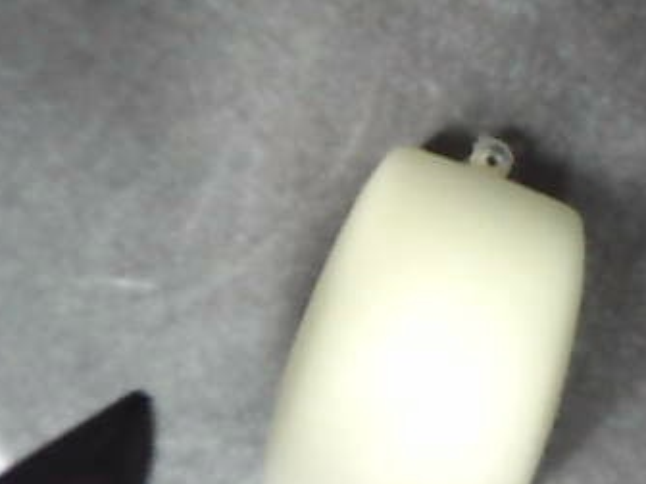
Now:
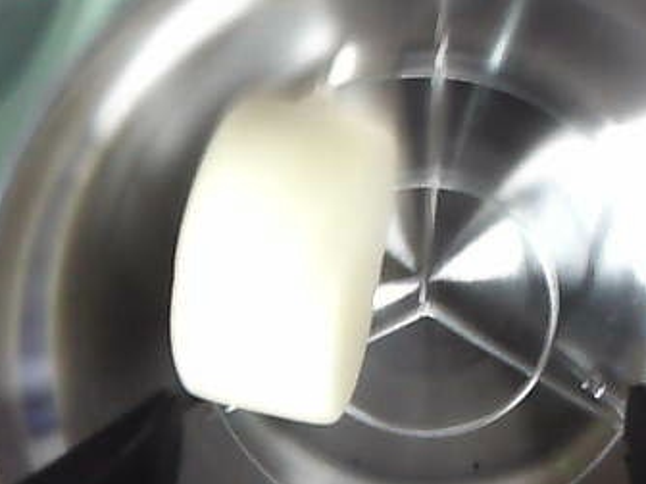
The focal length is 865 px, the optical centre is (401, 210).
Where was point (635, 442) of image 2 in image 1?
on the gripper
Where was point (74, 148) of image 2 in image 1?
out of view
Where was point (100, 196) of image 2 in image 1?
out of view
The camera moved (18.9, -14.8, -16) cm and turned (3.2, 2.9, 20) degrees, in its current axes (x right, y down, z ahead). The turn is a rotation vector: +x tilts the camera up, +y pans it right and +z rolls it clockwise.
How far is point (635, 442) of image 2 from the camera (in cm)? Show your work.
Same point in image 1: it moves with the camera, so can't triangulate
Estimated depth ≈ 11.5 cm
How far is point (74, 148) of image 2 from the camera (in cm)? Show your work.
Same point in image 1: out of view, so can't triangulate
Estimated depth ≈ 13.5 cm
